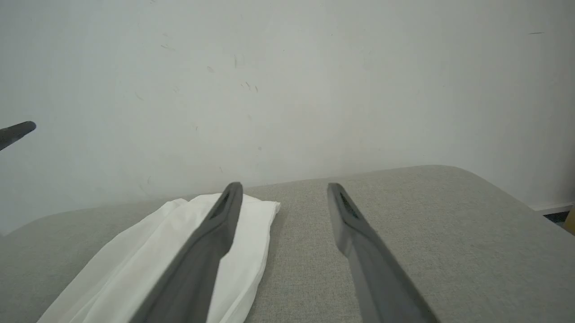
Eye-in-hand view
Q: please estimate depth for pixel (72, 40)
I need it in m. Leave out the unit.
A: 0.494
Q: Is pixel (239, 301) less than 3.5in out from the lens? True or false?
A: False
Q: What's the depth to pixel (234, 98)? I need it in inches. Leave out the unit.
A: 21.2
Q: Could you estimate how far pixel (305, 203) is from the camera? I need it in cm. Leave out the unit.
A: 37.6
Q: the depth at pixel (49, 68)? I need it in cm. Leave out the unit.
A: 52.3
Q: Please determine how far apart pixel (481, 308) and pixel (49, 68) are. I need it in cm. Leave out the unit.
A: 91.3
